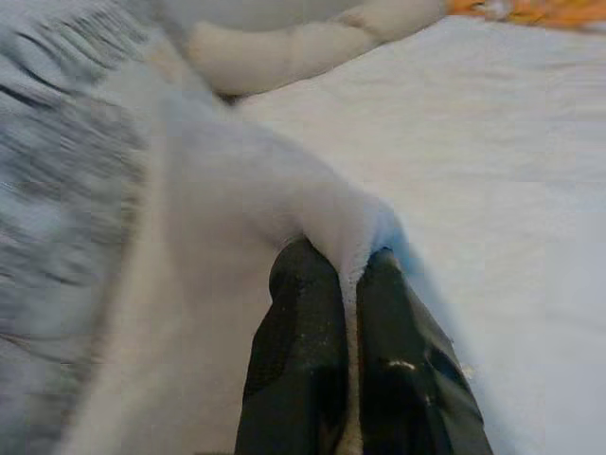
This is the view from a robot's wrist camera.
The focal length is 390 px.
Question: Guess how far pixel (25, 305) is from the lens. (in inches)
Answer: 6.8 in

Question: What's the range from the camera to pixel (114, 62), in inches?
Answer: 14.2 in

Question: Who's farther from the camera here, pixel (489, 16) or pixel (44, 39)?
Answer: pixel (489, 16)

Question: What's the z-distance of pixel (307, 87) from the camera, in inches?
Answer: 35.1 in

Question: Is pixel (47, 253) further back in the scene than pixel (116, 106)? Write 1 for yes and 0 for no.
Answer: 0

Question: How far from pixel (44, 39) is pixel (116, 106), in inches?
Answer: 2.6 in

